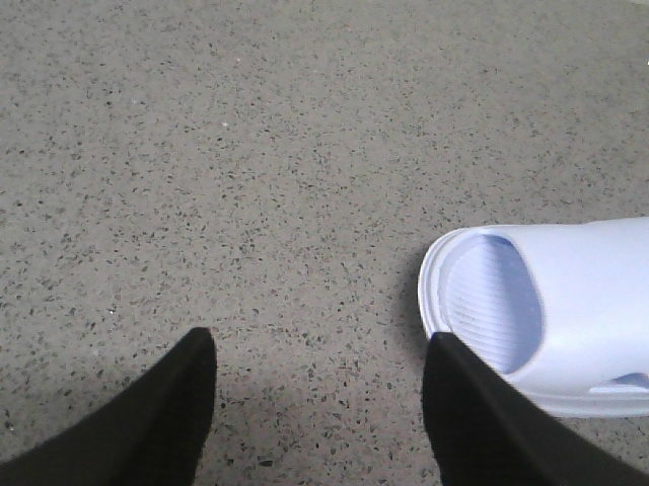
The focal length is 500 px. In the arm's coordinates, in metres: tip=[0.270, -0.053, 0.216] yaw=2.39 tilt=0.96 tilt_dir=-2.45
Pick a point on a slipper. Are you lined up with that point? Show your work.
Slipper: at (546, 301)
Spot straight below the gripper: (268, 448)
Offset right in the image ≈ 0.112 m
Offset up in the image ≈ 0.057 m
Image right, in the arm's axes = (cos(yaw), sin(yaw)) = (cos(2.39), sin(2.39)) = (-0.731, 0.683)
Image up, in the arm's axes = (-sin(yaw), cos(yaw)) = (-0.683, -0.731)
Move = offset right · image right + offset up · image up = 0.112 · (-0.731, 0.683) + 0.057 · (-0.683, -0.731) = (-0.121, 0.035) m
New position = tip + move = (0.270, -0.053) + (-0.121, 0.035) = (0.149, -0.018) m
Length of the move = √((-0.121)² + 0.035²) = 0.126 m
Lined up (within 0.02 m)? 0.126 ≥ 0.02, so no
